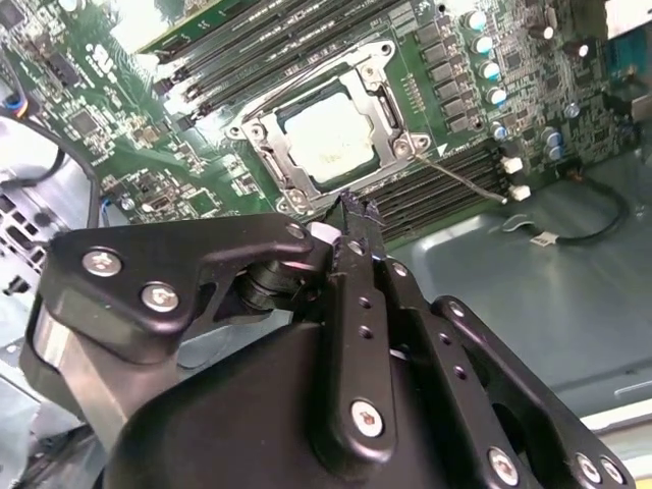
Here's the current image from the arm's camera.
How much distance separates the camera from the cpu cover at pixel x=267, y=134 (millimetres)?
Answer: 228 millimetres.
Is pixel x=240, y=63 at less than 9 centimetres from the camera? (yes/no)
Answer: No.
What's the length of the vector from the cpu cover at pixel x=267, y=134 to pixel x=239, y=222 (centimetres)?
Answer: 13.8 centimetres.
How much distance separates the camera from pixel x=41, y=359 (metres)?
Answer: 0.073 metres.
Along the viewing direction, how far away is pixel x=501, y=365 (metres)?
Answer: 0.100 metres.
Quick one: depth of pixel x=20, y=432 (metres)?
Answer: 0.246 metres.
